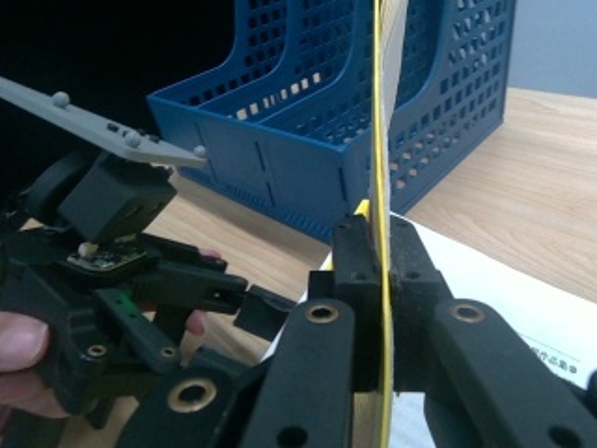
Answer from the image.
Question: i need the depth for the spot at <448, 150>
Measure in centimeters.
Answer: Roughly 34.6cm from the viewpoint.

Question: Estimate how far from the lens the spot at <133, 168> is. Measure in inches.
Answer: 7.1in, roughly.

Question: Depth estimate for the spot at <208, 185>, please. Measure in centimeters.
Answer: Maybe 41.7cm.

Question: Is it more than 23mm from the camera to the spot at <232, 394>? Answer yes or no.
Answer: yes

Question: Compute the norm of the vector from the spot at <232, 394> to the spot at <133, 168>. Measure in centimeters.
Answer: Close to 14.6cm.

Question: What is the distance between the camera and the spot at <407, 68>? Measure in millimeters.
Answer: The depth is 399mm.

